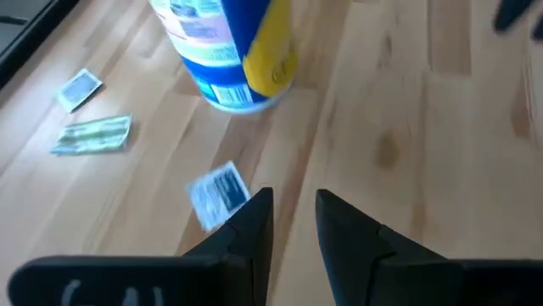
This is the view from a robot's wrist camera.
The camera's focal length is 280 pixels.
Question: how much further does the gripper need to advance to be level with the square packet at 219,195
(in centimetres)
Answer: 13.0 centimetres from the fingertips.

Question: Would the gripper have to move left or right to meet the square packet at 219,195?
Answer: It's left for the square packet at 219,195.

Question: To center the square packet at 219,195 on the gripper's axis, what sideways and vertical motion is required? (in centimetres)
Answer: The gripper should go 6.1 centimetres to the left and 6.6 centimetres down.

